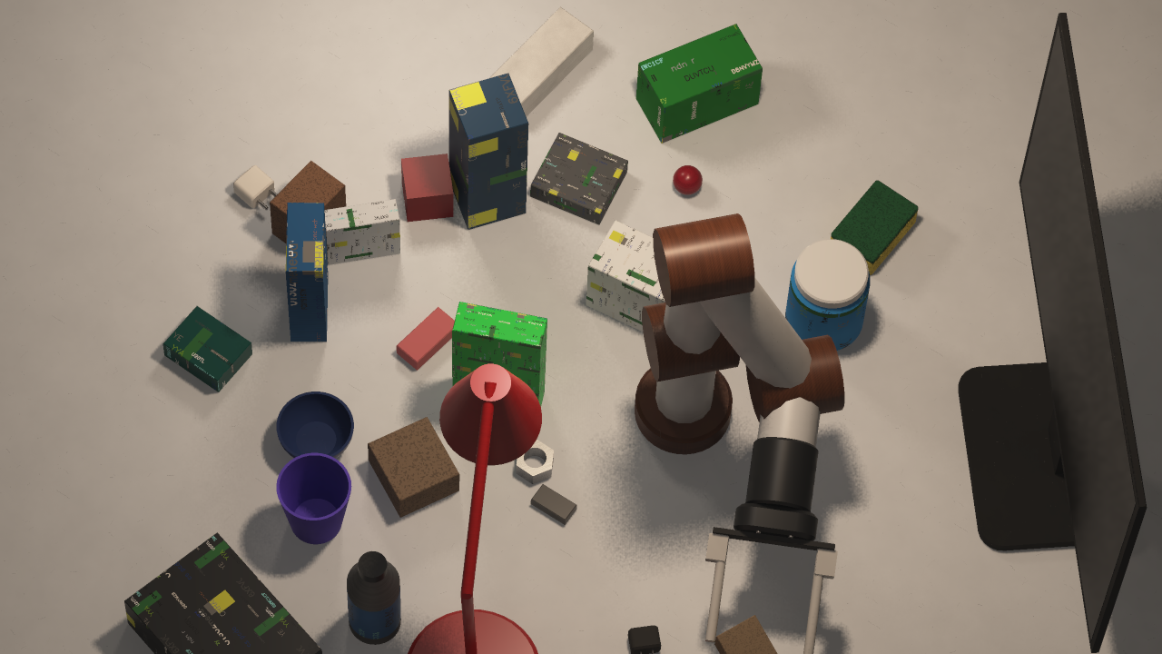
quick q: the spot at x=516, y=396 under 3 m from the cam? (Y/N)
=> N
Estimate depth: the block at x=426, y=339.
=> The camera is 4.64 m from the block at x=426, y=339.
Next, the distance between the box at x=362, y=232 and the block at x=426, y=339.
=> About 0.14 m apart.
How far does the spot at x=88, y=376 sit from the cup at x=314, y=496?
=> Just about 0.29 m.
